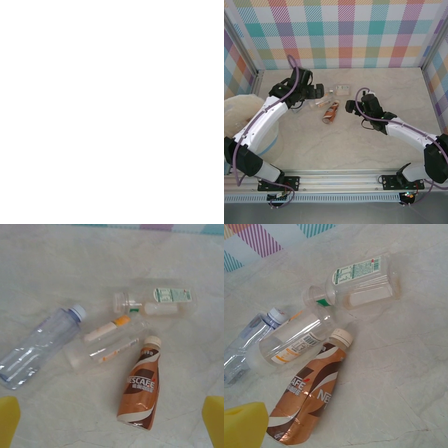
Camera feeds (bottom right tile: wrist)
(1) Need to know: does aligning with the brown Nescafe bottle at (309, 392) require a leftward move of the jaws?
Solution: Yes.
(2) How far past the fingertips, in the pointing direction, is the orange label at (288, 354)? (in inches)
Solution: 7.5
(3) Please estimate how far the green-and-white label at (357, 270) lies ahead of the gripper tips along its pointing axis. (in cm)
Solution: 21.6
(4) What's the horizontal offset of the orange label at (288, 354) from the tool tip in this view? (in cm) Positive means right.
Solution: -11.1
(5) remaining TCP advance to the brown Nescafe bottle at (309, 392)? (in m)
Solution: 0.116
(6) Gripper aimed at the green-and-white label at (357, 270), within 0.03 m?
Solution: No.
